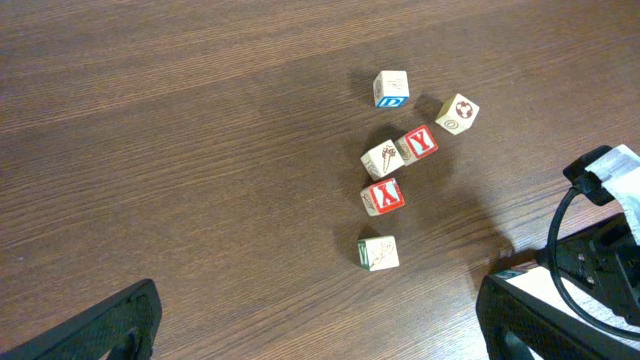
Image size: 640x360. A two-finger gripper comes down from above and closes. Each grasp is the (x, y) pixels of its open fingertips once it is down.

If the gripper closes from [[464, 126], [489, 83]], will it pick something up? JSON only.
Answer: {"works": false, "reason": "finger_hits_object"}

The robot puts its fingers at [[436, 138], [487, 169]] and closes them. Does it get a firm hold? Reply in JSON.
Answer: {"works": false, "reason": "misses"}

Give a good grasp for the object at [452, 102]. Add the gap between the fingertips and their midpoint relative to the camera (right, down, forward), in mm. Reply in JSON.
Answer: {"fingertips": [[432, 105], [469, 130]], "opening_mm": 54, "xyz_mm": [155, -75, 389]}

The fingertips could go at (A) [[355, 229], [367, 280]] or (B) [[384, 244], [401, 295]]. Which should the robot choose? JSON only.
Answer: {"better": "A", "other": "finger_hits_object"}

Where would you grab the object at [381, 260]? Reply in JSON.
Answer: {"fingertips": [[349, 256], [397, 248]]}

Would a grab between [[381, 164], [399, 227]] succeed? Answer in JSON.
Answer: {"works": false, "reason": "blocked"}

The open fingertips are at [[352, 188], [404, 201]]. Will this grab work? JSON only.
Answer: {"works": true}

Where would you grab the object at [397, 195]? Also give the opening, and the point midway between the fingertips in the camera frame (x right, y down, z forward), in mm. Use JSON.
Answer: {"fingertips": [[341, 190], [408, 220]], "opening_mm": 81, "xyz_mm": [58, 27, 351]}

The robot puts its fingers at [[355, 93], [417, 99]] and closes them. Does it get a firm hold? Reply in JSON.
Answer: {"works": true}

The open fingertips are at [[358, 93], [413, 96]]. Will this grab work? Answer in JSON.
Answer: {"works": true}

